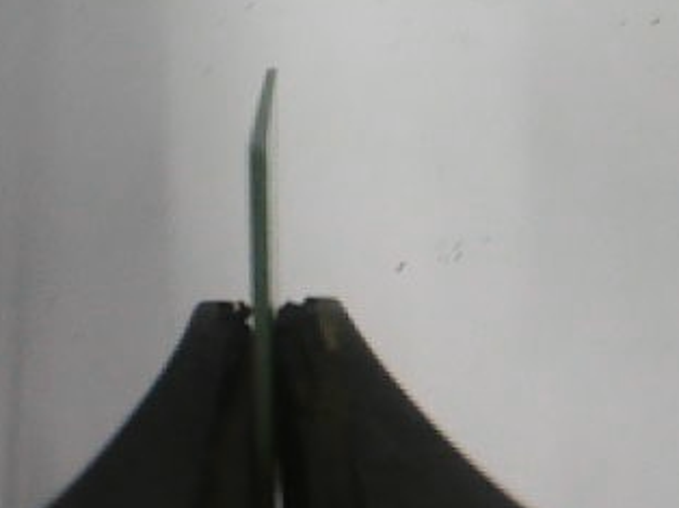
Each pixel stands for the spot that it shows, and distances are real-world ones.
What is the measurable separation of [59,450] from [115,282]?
50 millimetres

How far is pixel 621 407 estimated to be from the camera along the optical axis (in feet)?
1.00

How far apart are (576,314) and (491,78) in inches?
2.82

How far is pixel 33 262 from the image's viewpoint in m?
0.31

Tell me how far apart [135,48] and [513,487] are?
16.7cm

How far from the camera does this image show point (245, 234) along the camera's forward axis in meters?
0.31

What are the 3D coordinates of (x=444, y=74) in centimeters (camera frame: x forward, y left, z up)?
(31.5, -3.1, 5.3)

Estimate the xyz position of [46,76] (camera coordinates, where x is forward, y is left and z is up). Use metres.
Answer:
(0.318, 0.090, 0.054)

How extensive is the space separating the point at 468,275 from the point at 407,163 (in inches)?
1.44

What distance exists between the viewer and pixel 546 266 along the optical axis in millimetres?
309

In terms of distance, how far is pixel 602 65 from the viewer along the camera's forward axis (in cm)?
31.4

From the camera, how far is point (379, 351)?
1.012 feet

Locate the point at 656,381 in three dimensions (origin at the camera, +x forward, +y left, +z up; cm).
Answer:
(30.6, -8.6, -3.4)

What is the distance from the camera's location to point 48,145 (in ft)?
1.04

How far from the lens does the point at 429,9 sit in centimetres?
31.7

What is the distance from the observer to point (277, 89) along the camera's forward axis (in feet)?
1.04

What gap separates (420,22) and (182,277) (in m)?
0.10

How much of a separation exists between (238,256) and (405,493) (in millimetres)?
234
